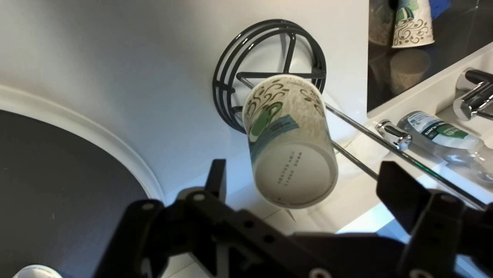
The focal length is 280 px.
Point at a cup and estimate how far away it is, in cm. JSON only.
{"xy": [285, 122], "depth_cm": 20.9}
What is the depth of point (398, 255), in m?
0.086
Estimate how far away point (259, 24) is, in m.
0.341
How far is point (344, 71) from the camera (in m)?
0.443
